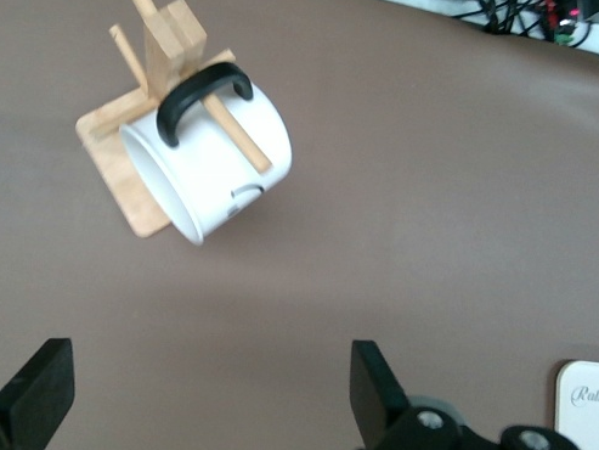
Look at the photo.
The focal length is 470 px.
Input: To lose sight of the mug as quickly as possible by panning, which way should the camera go, right or left? Return JSON.
Output: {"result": "right"}
Input: From the middle of the image, which direction, right or left, should a sideways sweep go so that it reaches the border having never met the mug? Return JSON.
Output: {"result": "right"}
